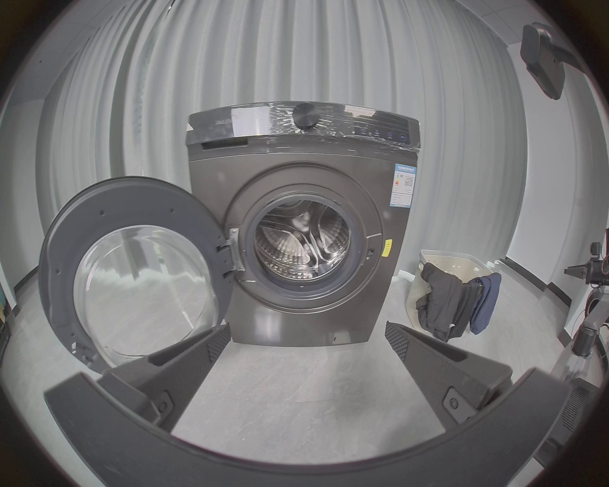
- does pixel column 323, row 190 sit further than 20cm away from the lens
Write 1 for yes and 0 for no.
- 1
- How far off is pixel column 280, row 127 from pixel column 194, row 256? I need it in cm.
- 33.8cm
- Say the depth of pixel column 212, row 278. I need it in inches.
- 14.5in
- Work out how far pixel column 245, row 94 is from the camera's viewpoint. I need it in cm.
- 66.9cm
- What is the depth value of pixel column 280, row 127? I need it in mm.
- 312mm
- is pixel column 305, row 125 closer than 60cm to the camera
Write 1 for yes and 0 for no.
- 1
